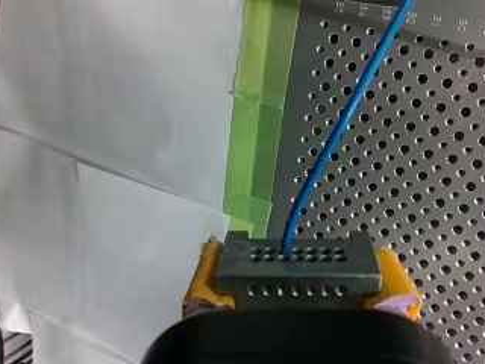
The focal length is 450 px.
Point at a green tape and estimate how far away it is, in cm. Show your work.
Pixel: (255, 160)
Edges: (234, 112), (280, 118)
Span in pixels = sqrt((280 - 234)**2 + (118 - 112)**2) = 46 px
True span ~ 4.6 cm
Depth = focal length * true span / span in pixels = 450 * 4.6 / 46 = 45.0 cm
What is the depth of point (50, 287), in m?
0.60
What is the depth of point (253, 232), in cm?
46.6
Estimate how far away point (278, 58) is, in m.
0.41
